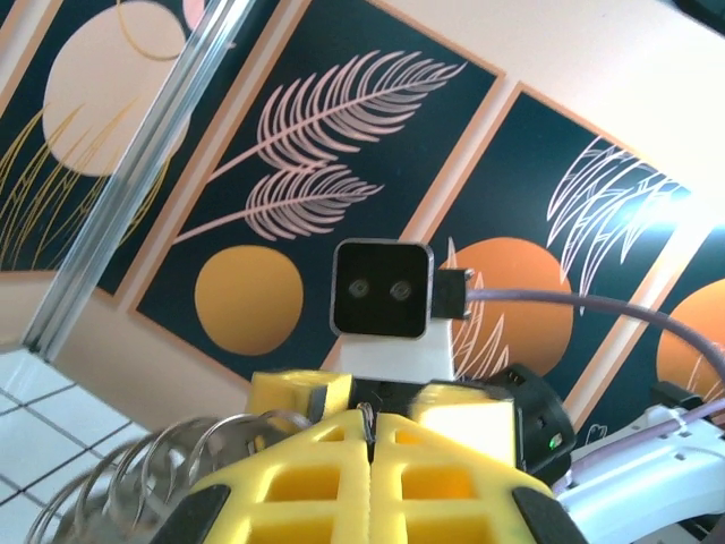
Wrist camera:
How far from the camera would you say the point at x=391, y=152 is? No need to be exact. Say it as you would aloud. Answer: sixty-nine centimetres
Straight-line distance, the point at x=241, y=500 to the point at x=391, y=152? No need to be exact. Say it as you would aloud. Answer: sixty-seven centimetres
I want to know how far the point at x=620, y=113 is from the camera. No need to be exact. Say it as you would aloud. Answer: sixty-six centimetres
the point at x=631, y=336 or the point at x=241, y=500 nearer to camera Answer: the point at x=241, y=500
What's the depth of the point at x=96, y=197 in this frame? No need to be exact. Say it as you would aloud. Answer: sixty-eight centimetres
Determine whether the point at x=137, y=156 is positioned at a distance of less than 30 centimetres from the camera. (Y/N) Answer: N
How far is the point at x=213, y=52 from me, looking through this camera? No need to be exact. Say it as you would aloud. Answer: sixty-eight centimetres
